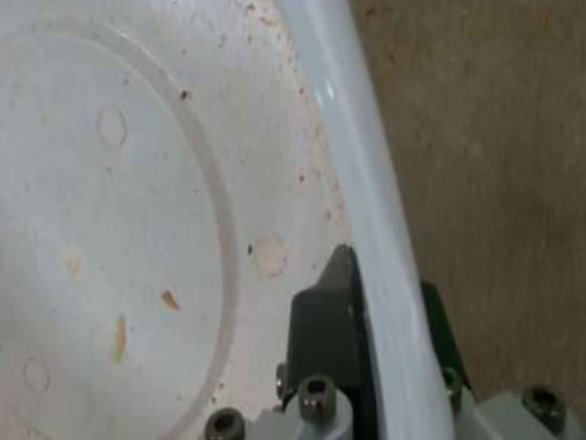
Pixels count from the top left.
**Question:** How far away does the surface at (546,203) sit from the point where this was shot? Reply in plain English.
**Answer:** The camera sees the surface at (546,203) at a depth of 25.4 inches.

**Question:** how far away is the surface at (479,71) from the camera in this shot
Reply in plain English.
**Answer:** The depth of the surface at (479,71) is 26.2 inches.

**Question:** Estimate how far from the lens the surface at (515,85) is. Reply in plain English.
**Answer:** The surface at (515,85) appears at a camera distance of 25.5 inches.

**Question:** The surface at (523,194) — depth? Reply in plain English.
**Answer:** From the lens, the surface at (523,194) is about 25.9 inches away.

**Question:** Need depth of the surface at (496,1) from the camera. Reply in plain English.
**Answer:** Looking through the camera, the surface at (496,1) is about 25.4 inches away.

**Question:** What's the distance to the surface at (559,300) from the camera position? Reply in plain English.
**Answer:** The distance between the camera and the surface at (559,300) comes out to 25.4 inches.

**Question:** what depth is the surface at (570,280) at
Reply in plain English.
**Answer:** In camera coordinates, the surface at (570,280) has a depth of 25.1 inches.

